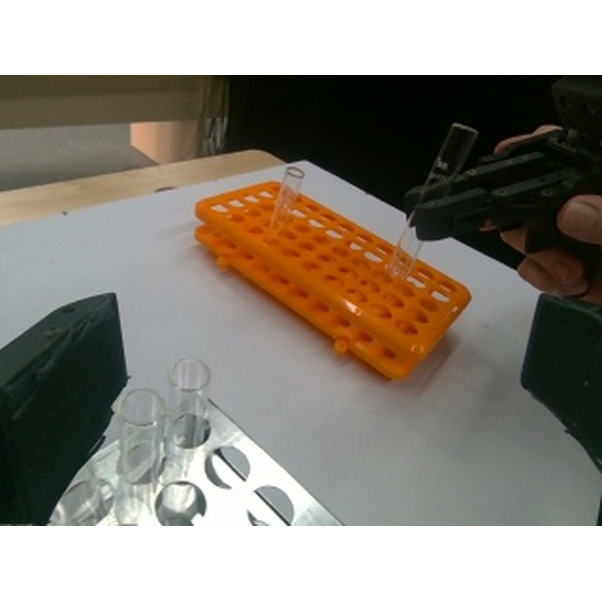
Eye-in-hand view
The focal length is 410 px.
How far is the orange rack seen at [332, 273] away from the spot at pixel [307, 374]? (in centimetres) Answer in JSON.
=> {"estimate_cm": 8.7}
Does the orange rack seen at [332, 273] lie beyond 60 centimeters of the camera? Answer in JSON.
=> {"estimate": false}
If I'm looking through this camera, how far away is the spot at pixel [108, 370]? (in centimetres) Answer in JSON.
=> {"estimate_cm": 8.1}
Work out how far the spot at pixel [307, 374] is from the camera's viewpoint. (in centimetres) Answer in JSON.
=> {"estimate_cm": 31.4}
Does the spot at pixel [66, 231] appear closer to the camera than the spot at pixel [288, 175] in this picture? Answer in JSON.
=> {"estimate": false}
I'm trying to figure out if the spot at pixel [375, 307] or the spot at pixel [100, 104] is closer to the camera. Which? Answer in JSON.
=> {"estimate": "spot at pixel [375, 307]"}
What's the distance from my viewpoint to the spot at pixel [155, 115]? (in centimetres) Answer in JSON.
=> {"estimate_cm": 166.3}
